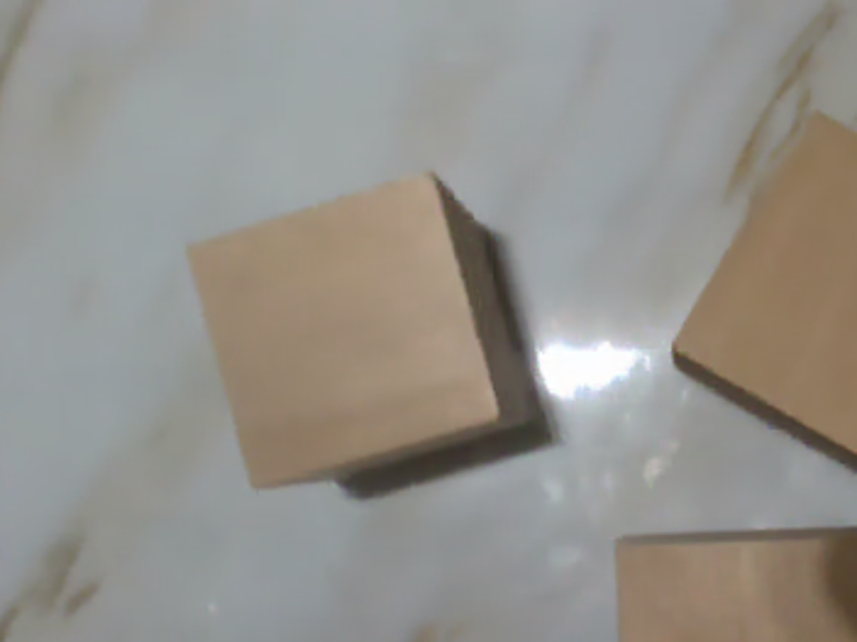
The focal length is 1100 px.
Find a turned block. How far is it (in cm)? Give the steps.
Location: (345, 289)
Edge pixels: (322, 206), (399, 458)
Size in pixels = sqrt((399 - 322)^2 + (458 - 206)^2) = 264 px
Actual size: about 6.0 cm
Distance = focal length * actual size / size in pixels = 1100 * 6.0 / 264 = 25.0 cm
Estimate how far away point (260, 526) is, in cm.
31.3
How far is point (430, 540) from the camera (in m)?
0.309
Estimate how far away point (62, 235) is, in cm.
32.0
